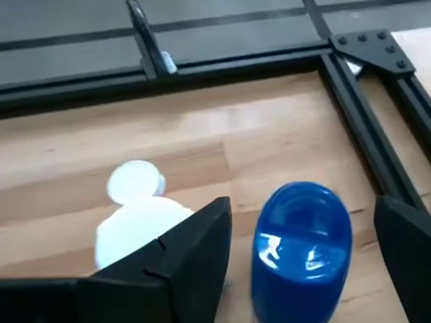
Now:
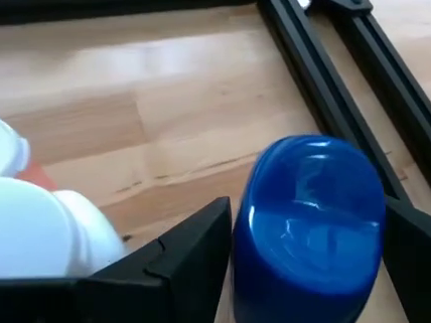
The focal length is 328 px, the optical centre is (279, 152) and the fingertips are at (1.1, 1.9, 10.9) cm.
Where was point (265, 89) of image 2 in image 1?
[321, 140]
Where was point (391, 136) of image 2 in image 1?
out of view
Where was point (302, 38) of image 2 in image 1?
[352, 98]
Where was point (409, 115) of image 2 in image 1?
out of view
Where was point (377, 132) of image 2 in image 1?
[414, 176]
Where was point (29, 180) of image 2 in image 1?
[173, 199]
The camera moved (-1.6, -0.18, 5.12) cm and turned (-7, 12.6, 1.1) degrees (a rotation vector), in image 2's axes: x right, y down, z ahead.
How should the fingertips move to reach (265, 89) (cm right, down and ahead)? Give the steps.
In image 1: (321, 140)
Lens distortion: small
Without the rotation = (321, 140) rotated by (7, -12.6, -1.1) degrees = (248, 99)
Parallax in x = 248 − 265 = -17 px
Pixels from centre = 248 − 279 = -31 px
Depth = (focal length × move right − pixels from centre × move ahead) ÷ parallax = (328 × (-1.6) − (-31) × 5.12) ÷ (-17) = (-524.8 − (-158.72)) ÷ (-17) = -366.08 ÷ (-17) = 21.5 cm
Right of the camera = (x − centre x) × depth ÷ focal length = (265 − 279) × 21.5 ÷ 328 = -0.9 cm
Down from the camera = (y − centre y) × depth ÷ focal length = (89 − 152) × 21.5 ÷ 328 = -4.1 cm
Offset = (right, down, depth) − fingertips = (-0.9, -4.1, 21.5) − (1.1, 1.9, 10.9) = (-2.0, -6.0, 10.6) cm
Is that point where the fingertips would close? no
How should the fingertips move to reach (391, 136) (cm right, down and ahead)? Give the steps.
In image 1: out of view, so can't triangulate
Depth ≈ 21.0 cm
Right of the camera = (x − centre x) × depth ÷ focal length = (391 − 279) × 21.0 ÷ 328 = 7.2 cm
Down from the camera = (y − centre y) × depth ÷ focal length = (136 − 152) × 21.0 ÷ 328 = -1.0 cm
Offset = (right, down, depth) − fingertips = (7.2, -1.0, 21.0) − (1.1, 1.9, 10.9) = (6.1, -2.9, 10.1) cm
Is that point where the fingertips would close? no
